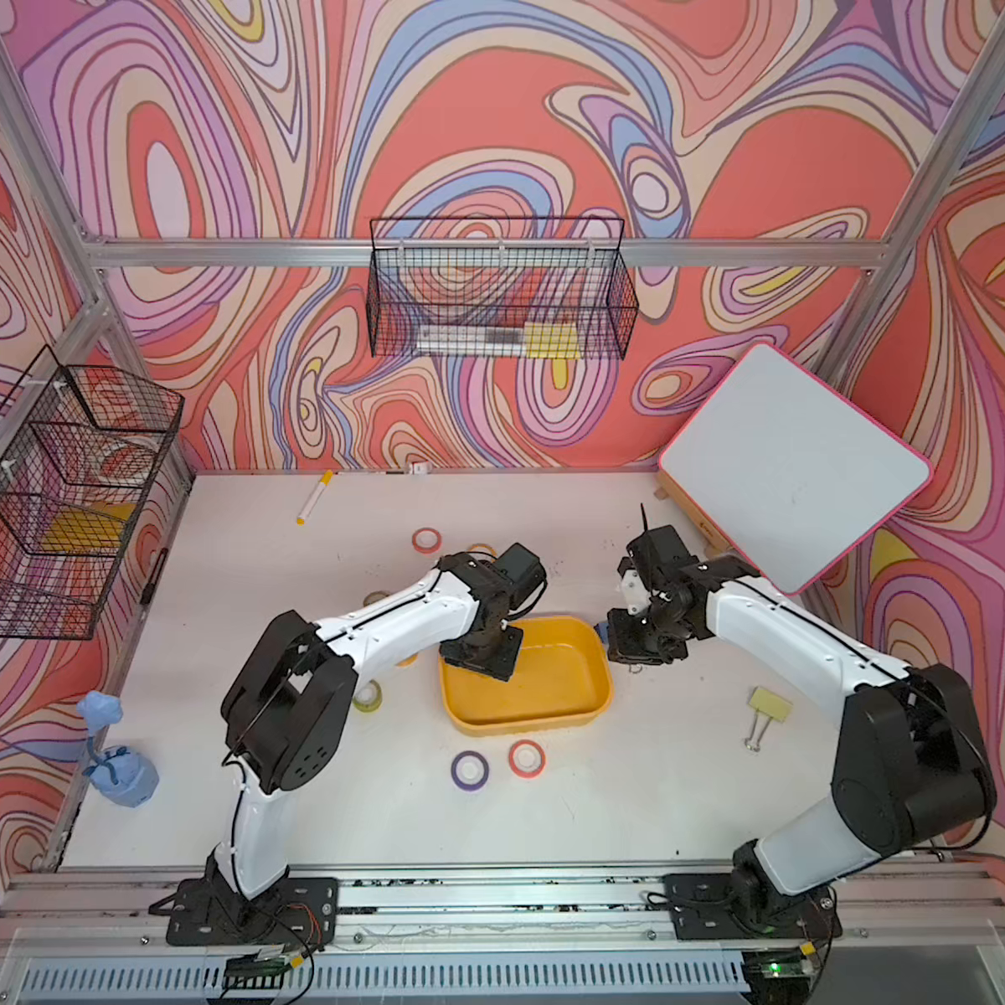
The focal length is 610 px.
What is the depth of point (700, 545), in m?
1.099
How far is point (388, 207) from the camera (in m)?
0.887
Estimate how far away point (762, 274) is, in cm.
96.6
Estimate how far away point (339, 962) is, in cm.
71.8
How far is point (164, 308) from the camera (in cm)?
99.1
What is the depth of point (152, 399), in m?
0.869
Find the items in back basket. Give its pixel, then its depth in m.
(436, 338), 0.833 m
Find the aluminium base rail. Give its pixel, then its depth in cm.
(596, 932), 74.1 cm
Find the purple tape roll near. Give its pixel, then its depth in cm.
(469, 770), 85.7 cm
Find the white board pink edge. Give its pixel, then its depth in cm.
(798, 484), 97.8 cm
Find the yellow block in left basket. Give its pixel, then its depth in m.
(81, 526), 0.724 m
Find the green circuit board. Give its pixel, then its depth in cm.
(257, 969), 71.9 cm
